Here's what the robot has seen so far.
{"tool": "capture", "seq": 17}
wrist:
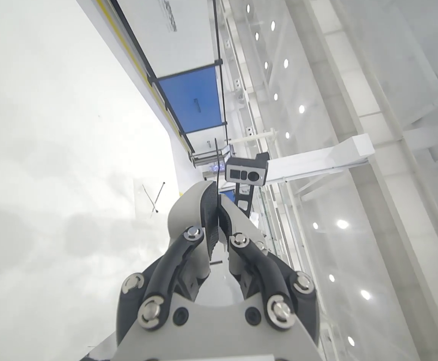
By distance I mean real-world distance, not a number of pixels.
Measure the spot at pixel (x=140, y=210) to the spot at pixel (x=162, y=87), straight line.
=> Best guess: 247 cm.
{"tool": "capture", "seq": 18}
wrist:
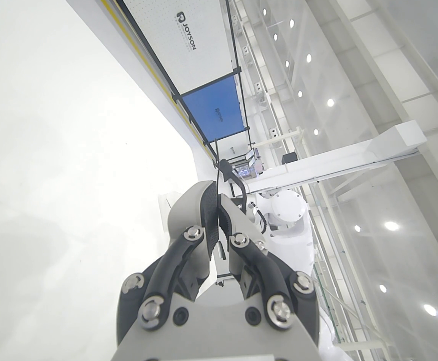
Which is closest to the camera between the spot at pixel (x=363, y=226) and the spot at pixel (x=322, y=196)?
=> the spot at pixel (x=363, y=226)
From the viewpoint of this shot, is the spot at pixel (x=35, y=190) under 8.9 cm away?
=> Nope
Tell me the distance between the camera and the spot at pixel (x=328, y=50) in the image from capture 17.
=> Maybe 267 cm.
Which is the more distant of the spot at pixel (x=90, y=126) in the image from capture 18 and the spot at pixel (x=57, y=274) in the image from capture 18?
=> My answer is the spot at pixel (x=90, y=126) in the image from capture 18.
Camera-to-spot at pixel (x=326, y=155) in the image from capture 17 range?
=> 248 cm, roughly.
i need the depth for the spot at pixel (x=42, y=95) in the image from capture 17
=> Roughly 22 cm from the viewpoint.
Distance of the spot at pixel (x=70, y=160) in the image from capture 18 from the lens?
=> Roughly 23 cm.
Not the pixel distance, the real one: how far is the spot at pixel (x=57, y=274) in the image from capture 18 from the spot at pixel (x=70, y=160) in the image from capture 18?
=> I get 15 cm.
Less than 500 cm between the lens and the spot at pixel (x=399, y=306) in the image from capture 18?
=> Yep
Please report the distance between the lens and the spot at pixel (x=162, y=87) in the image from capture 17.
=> About 241 cm.
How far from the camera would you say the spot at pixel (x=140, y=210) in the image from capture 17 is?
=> Looks like 42 cm.
